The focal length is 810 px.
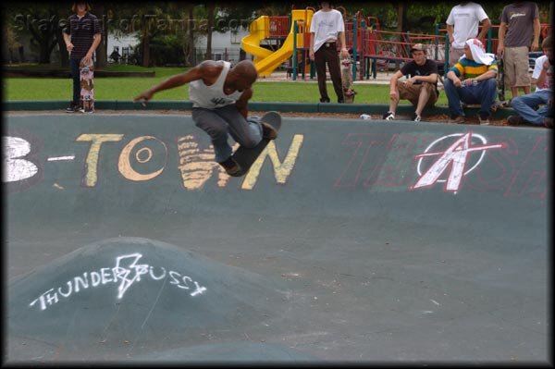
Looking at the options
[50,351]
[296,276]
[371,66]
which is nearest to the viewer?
[50,351]

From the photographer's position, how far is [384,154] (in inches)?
439

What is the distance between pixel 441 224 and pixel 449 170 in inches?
37.7

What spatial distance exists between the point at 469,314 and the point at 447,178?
3498mm

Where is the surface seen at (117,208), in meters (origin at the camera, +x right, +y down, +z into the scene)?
(-2.14, 0.32, 10.91)

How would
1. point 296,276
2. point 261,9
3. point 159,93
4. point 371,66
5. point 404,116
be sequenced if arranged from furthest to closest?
point 261,9, point 371,66, point 159,93, point 404,116, point 296,276

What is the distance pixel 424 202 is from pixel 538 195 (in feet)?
4.62

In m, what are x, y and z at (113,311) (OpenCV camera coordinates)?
(-1.38, 1.07, 6.84)

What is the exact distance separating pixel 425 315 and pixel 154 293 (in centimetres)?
239

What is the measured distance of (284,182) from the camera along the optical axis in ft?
36.6

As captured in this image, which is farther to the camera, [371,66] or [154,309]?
[371,66]

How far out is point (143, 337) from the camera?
6613 millimetres

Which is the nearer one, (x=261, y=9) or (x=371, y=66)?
(x=371, y=66)

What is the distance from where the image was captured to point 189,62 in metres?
55.4

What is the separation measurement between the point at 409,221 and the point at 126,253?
160 inches

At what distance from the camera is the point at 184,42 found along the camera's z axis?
55.0 metres

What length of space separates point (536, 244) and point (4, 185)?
6.87m

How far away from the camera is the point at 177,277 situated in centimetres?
727

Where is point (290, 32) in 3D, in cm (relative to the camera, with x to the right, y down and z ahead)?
(44, -501, 2680)

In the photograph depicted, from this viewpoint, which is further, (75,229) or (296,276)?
(75,229)

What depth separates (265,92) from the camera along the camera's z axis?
19.8 metres

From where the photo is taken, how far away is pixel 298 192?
36.0 feet

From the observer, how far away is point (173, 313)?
273 inches
